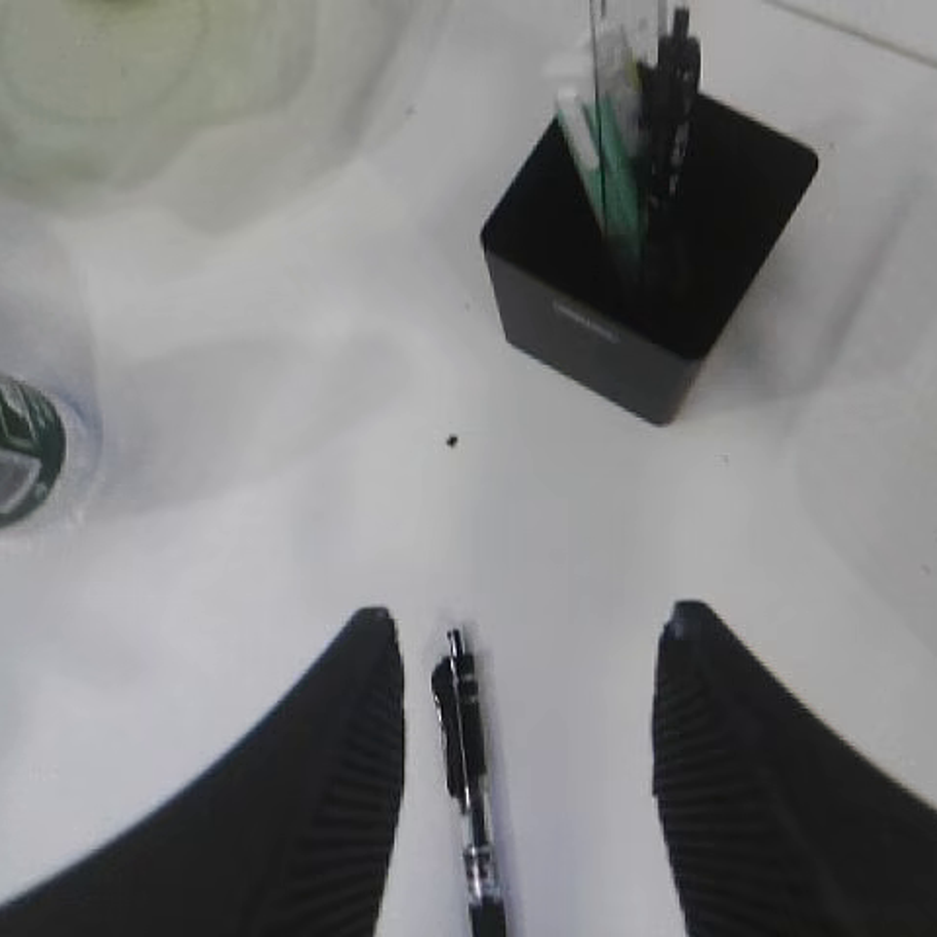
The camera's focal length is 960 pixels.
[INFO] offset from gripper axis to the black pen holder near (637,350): right by 37 millimeters; down by 20 millimeters
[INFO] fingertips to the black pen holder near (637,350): 168 millimeters
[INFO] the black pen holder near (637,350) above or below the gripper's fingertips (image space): above
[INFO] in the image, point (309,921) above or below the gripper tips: below
